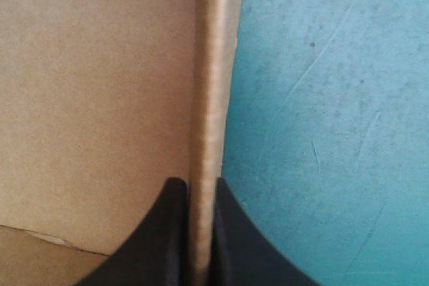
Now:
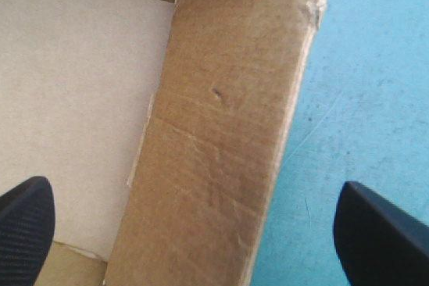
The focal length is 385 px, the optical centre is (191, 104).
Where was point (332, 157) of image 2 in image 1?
[342, 89]
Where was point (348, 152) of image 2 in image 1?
[361, 81]
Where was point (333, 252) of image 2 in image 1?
[349, 201]
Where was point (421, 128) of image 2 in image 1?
out of view
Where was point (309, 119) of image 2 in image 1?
[312, 44]
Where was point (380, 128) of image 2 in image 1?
[401, 47]
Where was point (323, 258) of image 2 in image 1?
[337, 209]
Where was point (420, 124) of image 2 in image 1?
out of view
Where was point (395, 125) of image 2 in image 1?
[420, 41]
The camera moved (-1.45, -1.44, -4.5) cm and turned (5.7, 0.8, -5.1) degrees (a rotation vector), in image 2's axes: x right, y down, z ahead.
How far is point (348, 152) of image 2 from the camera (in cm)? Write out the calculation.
Match in image 1: (361, 81)
Lens distortion: small
Corrected for the turn = (361, 81) rotated by (-5.7, -0.8, 5.1) degrees = (354, 134)
Disparity in y = 134 - 152 = -18 px
Pixels from centre = 134 - 104 = 30 px
Depth = (focal length · move down - pixels from centre · move ahead) / disparity = (385 · (-1.44) - 30 · (-4.5)) / (-18) = (-554.4 - (-135)) / (-18) = -419.4 / (-18) = 23.3 cm
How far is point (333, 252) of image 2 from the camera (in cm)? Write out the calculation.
Match in image 1: (349, 201)
Lens distortion: small
Corrected for the turn = (349, 201) rotated by (-5.7, -0.8, 5.1) degrees = (337, 256)
Disparity in x = 337 - 333 = 4 px, too small to triangulate
Estimated depth ≈ 24.7 cm
